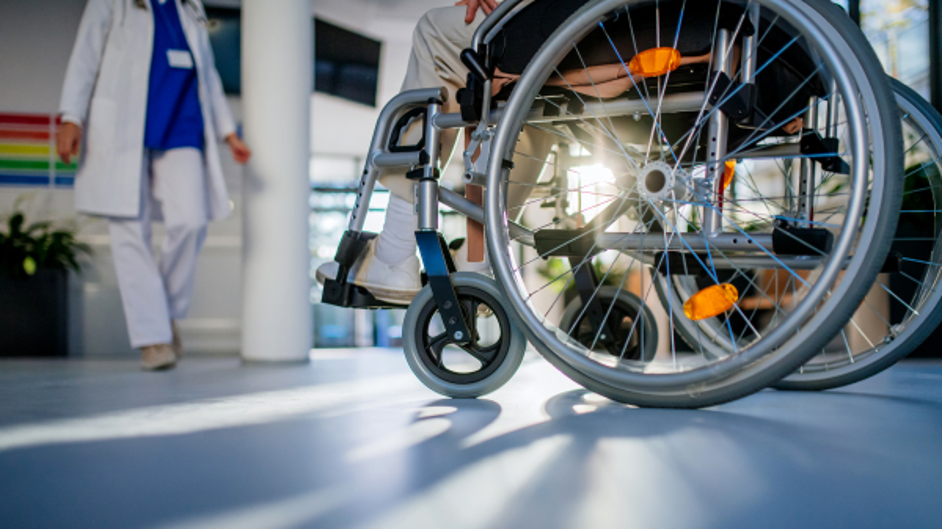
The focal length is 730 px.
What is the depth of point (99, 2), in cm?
177.1
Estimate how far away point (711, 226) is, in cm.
93.9
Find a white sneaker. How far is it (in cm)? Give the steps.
Position in the image: (380, 275)
Edges: (321, 266), (421, 283)
Span in pixels = √((421 - 321)² + (283 - 266)²) = 101 px
Real span ≈ 17.0 cm
Distance = focal length × real span / span in pixels = 730 × 17.0 / 101 = 122.9 cm
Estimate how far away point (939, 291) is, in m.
1.092
